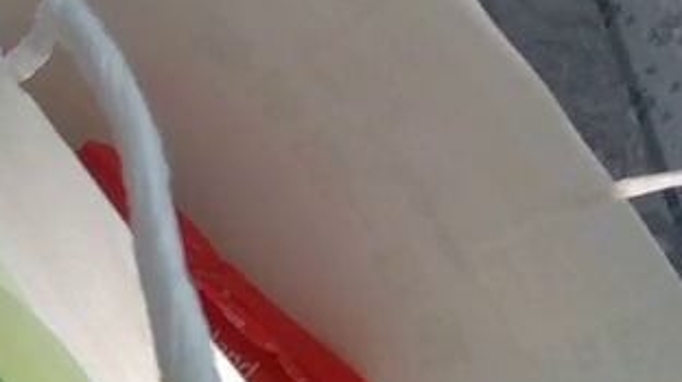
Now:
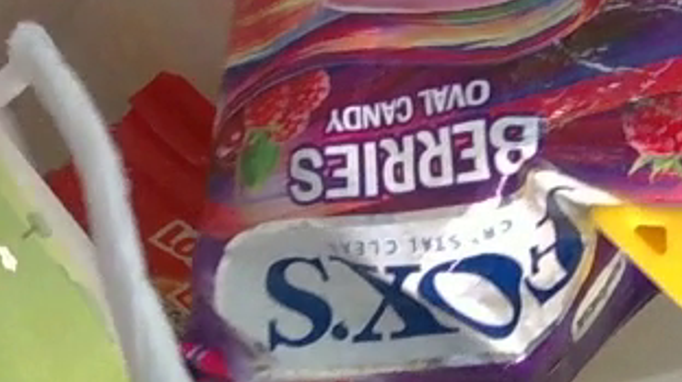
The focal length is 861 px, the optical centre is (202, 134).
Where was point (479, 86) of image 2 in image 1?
moved
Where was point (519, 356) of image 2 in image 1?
out of view
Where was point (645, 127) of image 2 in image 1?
moved
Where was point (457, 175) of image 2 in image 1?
moved
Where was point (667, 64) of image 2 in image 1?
moved
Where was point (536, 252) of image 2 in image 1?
moved
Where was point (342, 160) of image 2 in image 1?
moved
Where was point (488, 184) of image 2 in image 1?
moved
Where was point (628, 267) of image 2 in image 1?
moved
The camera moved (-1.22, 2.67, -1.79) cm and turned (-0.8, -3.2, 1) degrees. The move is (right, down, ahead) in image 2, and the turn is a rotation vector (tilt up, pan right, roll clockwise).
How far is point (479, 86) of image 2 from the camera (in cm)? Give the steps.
In image 1: it moved, so can't triangulate
Depth: about 15.3 cm
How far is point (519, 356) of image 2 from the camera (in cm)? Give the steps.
In image 1: out of view, so can't triangulate
Depth: about 15.8 cm
